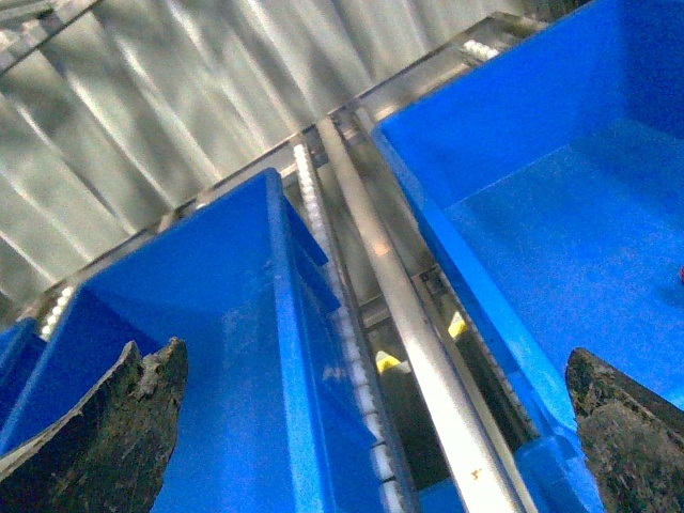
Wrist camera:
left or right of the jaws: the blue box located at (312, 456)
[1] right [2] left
2
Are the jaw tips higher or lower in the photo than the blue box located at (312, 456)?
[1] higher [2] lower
1
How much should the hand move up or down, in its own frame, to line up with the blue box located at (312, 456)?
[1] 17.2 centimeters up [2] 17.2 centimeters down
2
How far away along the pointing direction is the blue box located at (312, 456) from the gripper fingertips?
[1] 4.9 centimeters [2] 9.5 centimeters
2
